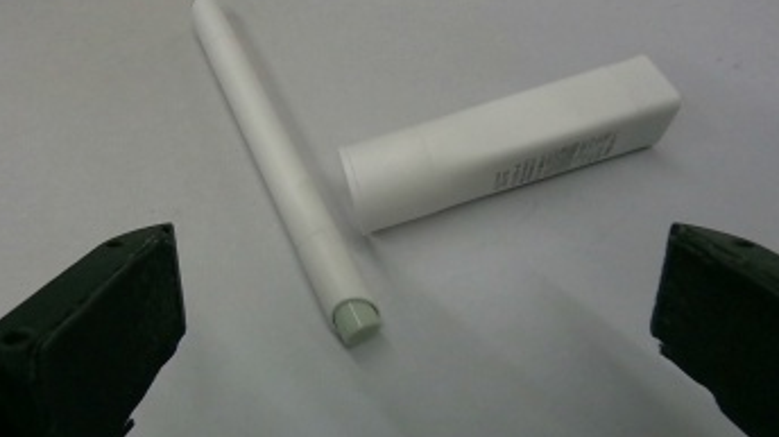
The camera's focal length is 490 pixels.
[request] Looking through the camera, how would the short white box-shaped tube at pixel (598, 114) have to move, left/right, up/down and forward/back, to end up at the long white pen at pixel (340, 288)?
(A) right 0.07 m, then up 0.04 m, then back 0.00 m
(B) left 0.07 m, then up 0.04 m, then back 0.00 m
(C) right 0.07 m, then down 0.04 m, then back 0.00 m
(D) left 0.07 m, then down 0.04 m, then back 0.00 m
[reply] (D) left 0.07 m, then down 0.04 m, then back 0.00 m
[request] Is the short white box-shaped tube at pixel (598, 114) narrow enough to grasp if the fingers open to 0.01 m?
(A) Yes
(B) No
[reply] (B) No
